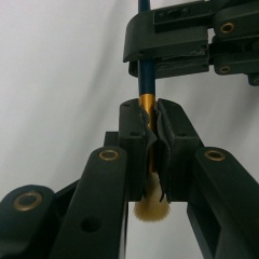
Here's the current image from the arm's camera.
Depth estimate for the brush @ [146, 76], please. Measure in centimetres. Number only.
10
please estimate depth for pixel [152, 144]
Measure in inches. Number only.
4
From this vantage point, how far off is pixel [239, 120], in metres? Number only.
0.18
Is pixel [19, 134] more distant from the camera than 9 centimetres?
yes
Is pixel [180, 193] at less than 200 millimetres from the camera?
yes
